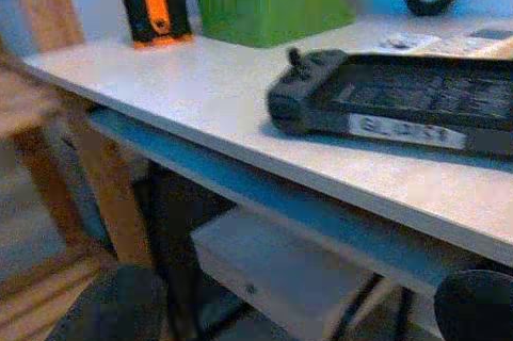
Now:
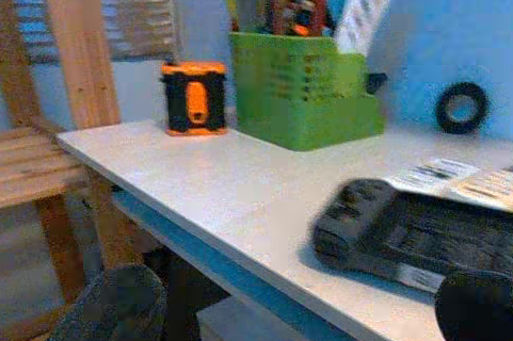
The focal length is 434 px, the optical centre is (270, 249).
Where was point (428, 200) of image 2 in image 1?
[377, 59]
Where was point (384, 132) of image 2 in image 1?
[354, 22]
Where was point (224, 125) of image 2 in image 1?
[189, 32]
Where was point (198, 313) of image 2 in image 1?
[192, 233]
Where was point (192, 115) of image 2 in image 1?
[154, 23]
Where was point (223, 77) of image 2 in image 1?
out of view
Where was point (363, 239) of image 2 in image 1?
[312, 96]
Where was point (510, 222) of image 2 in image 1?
[453, 67]
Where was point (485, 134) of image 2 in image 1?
[454, 13]
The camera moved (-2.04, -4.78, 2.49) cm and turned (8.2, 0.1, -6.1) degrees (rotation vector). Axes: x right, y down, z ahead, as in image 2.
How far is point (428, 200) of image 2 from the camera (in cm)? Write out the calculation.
In image 1: (377, 59)
Lens distortion: small
With the camera's turn undone = (377, 59) rotated by (-8.2, -0.1, 6.1) degrees = (387, 141)
Disparity in y = 141 - 200 = -59 px
Pixels from centre = 141 - 249 = -108 px
Depth = (focal length * move down - pixels from centre * move ahead) / disparity = (434 * (-4.78) - (-108) * 2.49) / (-59) = (-2074.52 - (-268.92)) / (-59) = -1805.6 / (-59) = 30.6 cm
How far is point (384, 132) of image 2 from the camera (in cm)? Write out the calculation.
In image 1: (354, 22)
Lens distortion: small
With the camera's turn undone = (354, 22) rotated by (-8.2, -0.1, 6.1) degrees = (367, 105)
Disparity in y = 105 - 132 = -27 px
Pixels from centre = 105 - 249 = -144 px
Depth = (focal length * move down - pixels from centre * move ahead) / disparity = (434 * (-4.78) - (-144) * 2.49) / (-27) = (-2074.52 - (-358.56)) / (-27) = -1715.96 / (-27) = 63.6 cm
